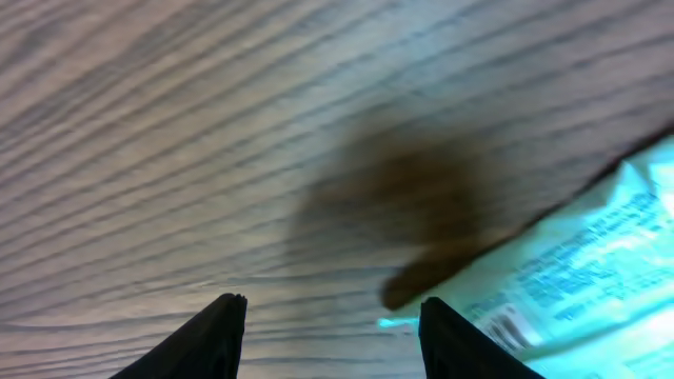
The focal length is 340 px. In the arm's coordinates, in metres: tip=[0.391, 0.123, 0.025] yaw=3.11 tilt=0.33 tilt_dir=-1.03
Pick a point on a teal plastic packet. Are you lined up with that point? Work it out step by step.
Teal plastic packet: at (565, 295)
Going straight down, the gripper lands at: (350, 269)
Gap right in the image ≈ 0.069 m
Gap up in the image ≈ 0.000 m
Image right, in the arm's axes = (cos(yaw), sin(yaw)) = (cos(3.11), sin(3.11)) = (-1.000, 0.032)
Image up, in the arm's axes = (-sin(yaw), cos(yaw)) = (-0.032, -1.000)
Move = gap right × image right + gap up × image up = 0.069 × (-1.000, 0.032) + 0.000 × (-0.032, -1.000) = (-0.069, 0.002) m
Target = tip + move = (0.391, 0.123) + (-0.069, 0.002) = (0.322, 0.125) m
Length of the move = √((-0.069)² + 0.002²) = 0.069 m
Lined up (within 0.02 m)? 0.069 ≥ 0.02, so no
